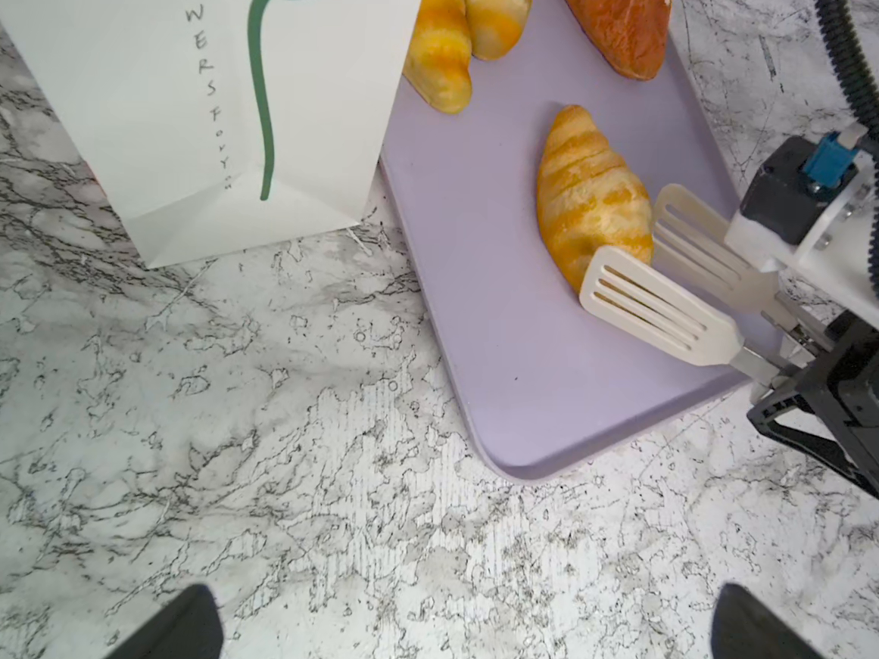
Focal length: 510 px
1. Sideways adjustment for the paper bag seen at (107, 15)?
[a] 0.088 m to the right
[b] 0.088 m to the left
[b] 0.088 m to the left
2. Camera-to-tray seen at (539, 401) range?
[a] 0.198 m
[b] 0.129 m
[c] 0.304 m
[c] 0.304 m
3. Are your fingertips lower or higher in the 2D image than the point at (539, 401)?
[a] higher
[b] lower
[b] lower
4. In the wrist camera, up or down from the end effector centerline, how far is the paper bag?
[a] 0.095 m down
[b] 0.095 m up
[b] 0.095 m up
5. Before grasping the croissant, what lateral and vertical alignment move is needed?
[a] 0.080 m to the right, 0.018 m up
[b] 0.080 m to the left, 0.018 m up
[a] 0.080 m to the right, 0.018 m up
